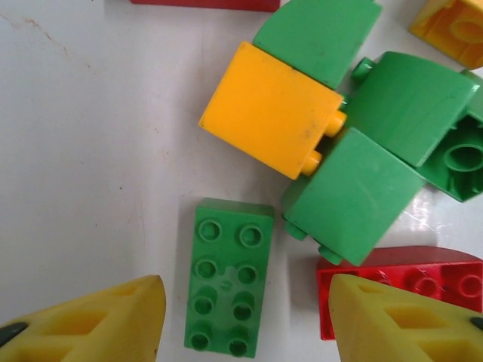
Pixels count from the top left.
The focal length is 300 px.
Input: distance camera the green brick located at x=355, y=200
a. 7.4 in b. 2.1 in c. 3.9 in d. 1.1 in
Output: c
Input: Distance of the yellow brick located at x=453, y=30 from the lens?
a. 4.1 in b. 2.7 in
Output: a
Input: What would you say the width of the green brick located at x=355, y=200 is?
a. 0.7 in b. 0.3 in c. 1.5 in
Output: c
